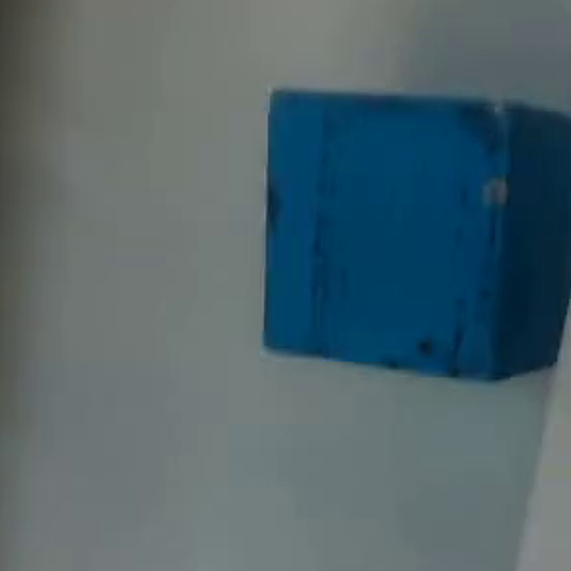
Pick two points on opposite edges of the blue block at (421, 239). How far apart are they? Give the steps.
True size ≈ 4.9 cm
Endpoints: (409, 370), (436, 95)
Apparent size = √((436 − 409)² + (370 − 95)²) = 276 px
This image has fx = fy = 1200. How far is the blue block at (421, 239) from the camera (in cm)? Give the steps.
Depth = focal length × true size ÷ apparent size = 1200 × 4.9 ÷ 276 = 21.3 cm
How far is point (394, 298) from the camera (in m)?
0.22
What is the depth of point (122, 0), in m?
0.30
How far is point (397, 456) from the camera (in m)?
0.29
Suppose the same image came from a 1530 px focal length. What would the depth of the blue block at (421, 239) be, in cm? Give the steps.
Depth = focal length × true size ÷ apparent size = 1530 × 4.9 ÷ 276 = 27.2 cm
